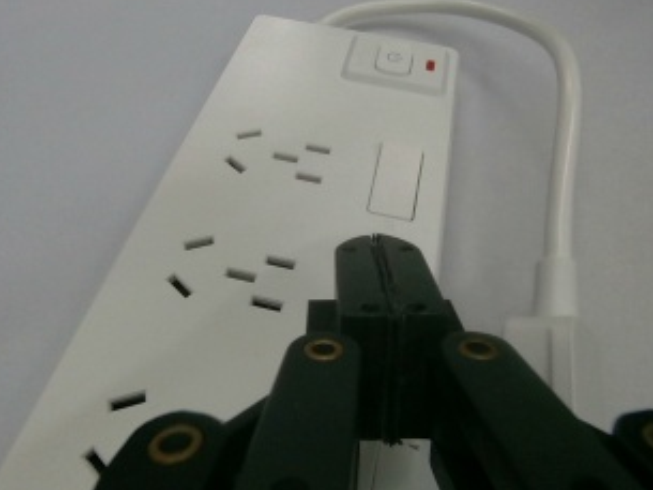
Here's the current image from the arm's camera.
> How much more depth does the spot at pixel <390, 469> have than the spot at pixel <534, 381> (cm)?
2.3 cm
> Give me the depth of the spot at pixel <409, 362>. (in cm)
7.4 cm
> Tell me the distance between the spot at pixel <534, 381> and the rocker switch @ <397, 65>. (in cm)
13.9 cm
